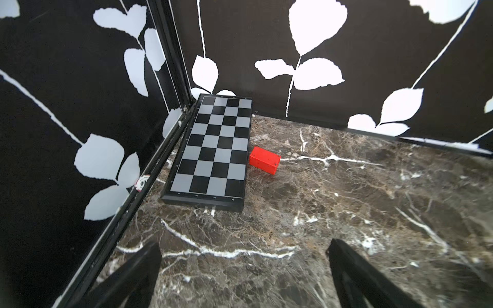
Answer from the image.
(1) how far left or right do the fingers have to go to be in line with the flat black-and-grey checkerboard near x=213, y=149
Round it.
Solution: Left 6 cm
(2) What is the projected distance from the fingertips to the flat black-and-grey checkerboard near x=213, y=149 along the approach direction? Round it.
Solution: Approx. 26 cm
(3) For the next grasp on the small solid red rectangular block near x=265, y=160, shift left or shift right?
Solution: Right
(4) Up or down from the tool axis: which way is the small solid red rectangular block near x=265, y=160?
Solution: Down
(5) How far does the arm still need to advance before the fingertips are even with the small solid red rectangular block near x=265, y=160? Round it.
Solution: Approx. 23 cm
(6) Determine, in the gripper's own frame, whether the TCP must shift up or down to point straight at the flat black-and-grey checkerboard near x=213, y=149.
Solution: Down
